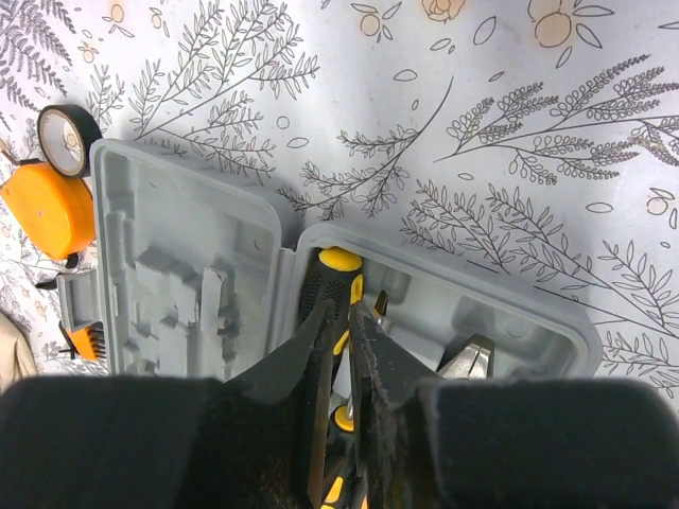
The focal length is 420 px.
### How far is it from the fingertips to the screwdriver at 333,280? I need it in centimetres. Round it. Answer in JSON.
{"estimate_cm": 2}

